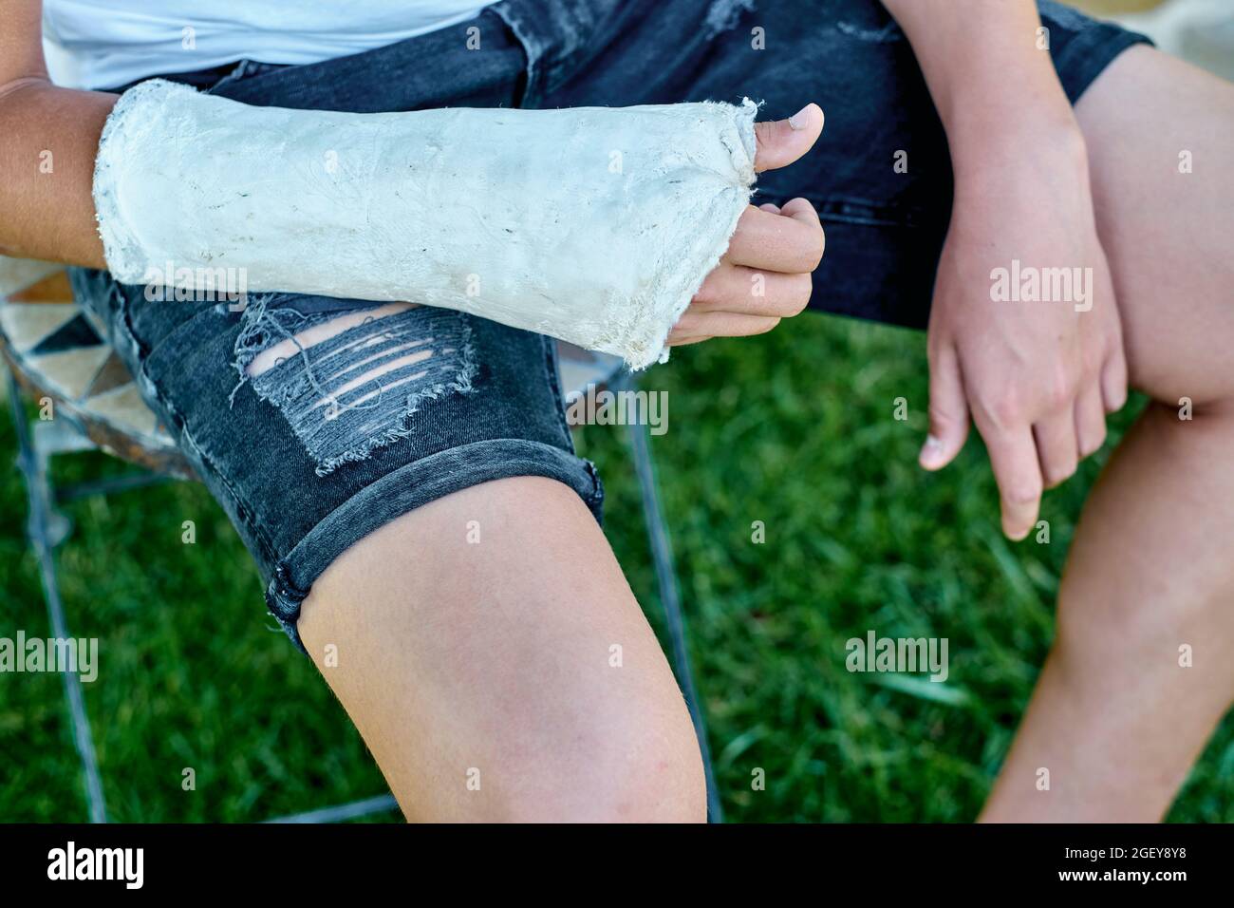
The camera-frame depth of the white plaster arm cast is 66 cm.
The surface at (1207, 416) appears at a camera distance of 79 cm.
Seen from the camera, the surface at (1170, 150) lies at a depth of 76 cm.
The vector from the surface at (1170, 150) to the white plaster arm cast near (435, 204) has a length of 34 cm.
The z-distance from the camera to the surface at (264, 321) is 70 cm.
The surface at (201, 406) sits 70 cm from the camera.
